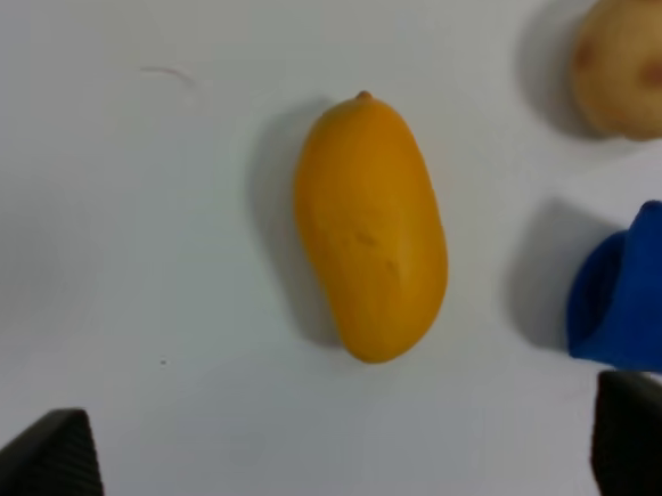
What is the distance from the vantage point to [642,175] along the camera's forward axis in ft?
1.113

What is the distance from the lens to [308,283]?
1.133 ft

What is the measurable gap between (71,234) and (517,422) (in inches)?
9.17

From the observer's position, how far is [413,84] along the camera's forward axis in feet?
1.106

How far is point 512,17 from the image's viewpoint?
33.9 centimetres

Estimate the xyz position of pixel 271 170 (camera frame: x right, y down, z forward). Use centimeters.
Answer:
(-2.9, -3.8, 34.0)

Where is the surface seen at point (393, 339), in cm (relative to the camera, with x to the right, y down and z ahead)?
(2.7, 3.9, 29.9)

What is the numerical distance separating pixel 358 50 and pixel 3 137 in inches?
7.01

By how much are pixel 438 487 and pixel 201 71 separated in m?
0.230

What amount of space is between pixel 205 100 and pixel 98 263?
94 millimetres

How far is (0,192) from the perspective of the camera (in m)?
0.336

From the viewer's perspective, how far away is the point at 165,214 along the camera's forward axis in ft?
1.099

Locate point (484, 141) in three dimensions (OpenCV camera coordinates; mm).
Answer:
(74, -51, 335)

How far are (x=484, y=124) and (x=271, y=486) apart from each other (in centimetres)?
20.1

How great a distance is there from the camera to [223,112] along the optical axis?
338 millimetres

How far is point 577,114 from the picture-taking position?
341 mm

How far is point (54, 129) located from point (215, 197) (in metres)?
0.086

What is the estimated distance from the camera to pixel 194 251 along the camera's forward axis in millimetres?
335
